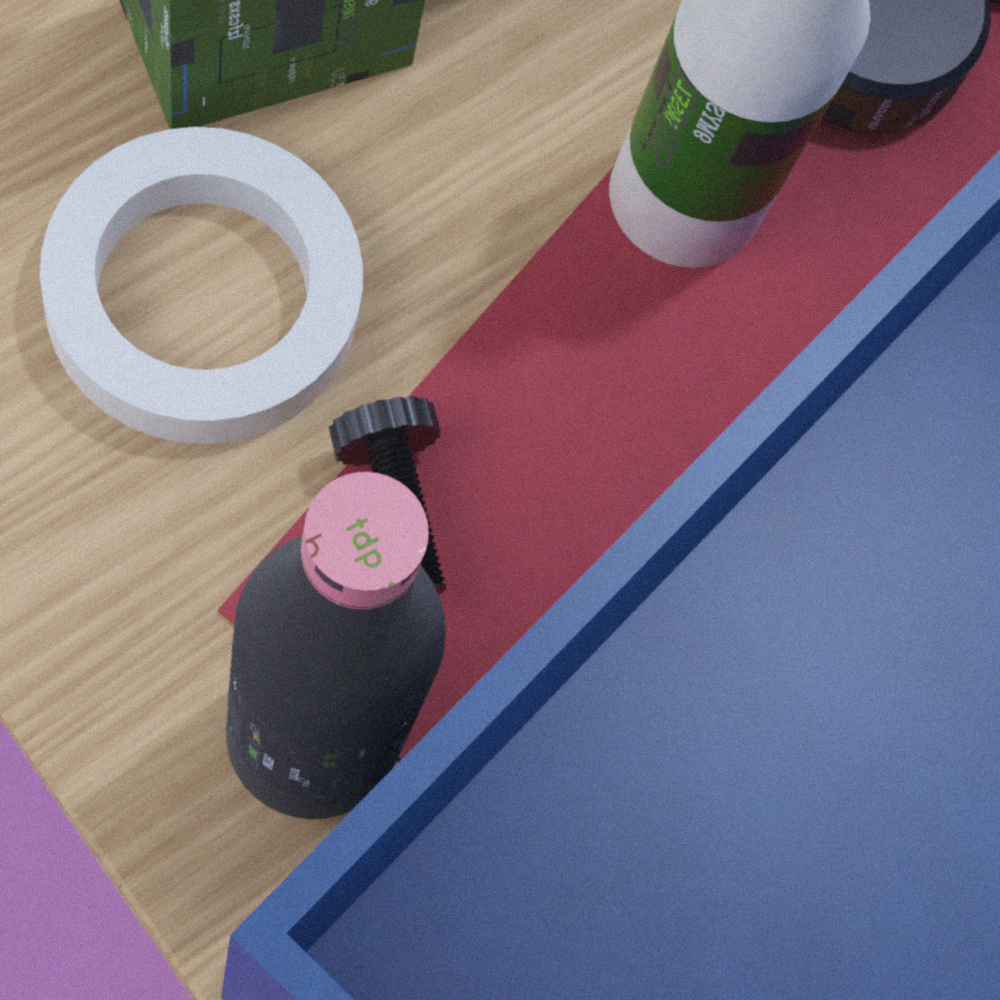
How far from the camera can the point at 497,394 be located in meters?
0.783

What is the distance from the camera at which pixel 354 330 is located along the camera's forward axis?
30.65 inches

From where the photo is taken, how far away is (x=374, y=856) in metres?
0.605

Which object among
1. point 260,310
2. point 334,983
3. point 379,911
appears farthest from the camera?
point 260,310

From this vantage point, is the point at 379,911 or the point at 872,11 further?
the point at 872,11

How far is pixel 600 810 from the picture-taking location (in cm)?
73.7

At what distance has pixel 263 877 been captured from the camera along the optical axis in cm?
71.9

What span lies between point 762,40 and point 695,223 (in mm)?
117

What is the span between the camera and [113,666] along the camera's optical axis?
0.735 m

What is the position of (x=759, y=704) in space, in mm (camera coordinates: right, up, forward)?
(92, -72, 757)

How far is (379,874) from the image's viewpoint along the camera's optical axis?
0.711 metres

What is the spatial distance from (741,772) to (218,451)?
0.217 meters

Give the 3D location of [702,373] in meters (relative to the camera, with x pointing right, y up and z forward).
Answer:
(0.075, 0.047, 0.797)

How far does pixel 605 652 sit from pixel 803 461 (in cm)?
10.6

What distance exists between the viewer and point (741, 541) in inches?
30.52

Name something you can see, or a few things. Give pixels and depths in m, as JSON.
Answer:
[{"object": "bottle", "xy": [334, 650], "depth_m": 0.564}]

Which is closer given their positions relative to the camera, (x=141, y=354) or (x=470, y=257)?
(x=141, y=354)

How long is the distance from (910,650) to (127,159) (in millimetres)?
333
